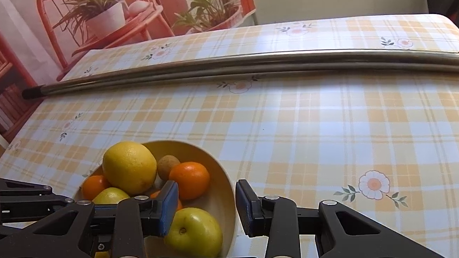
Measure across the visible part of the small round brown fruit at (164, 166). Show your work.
Physical size ≈ 2.5 cm
Edge pixels: (158, 175), (173, 156)
Size in the image = √((173 − 158)² + (175 − 156)²) = 24 px
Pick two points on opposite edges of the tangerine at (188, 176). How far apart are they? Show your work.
Physical size ≈ 3.5 cm
Edge pixels: (181, 163), (200, 196)
Size in the image = √((200 − 181)² + (196 − 163)²) = 38 px
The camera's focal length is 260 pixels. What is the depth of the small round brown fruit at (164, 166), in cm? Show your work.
Distance from the camera = focal length × physical size ÷ size in the image = 260 × 2.5 ÷ 24 = 27.1 cm
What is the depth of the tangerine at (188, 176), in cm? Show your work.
Distance from the camera = focal length × physical size ÷ size in the image = 260 × 3.5 ÷ 38 = 23.9 cm
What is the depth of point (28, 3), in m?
0.594
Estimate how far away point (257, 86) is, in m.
0.343
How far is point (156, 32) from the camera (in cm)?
93.0
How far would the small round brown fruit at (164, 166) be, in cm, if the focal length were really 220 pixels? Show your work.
Distance from the camera = focal length × physical size ÷ size in the image = 220 × 2.5 ÷ 24 = 22.9 cm
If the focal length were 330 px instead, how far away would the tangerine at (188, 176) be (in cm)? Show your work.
Distance from the camera = focal length × physical size ÷ size in the image = 330 × 3.5 ÷ 38 = 30.4 cm
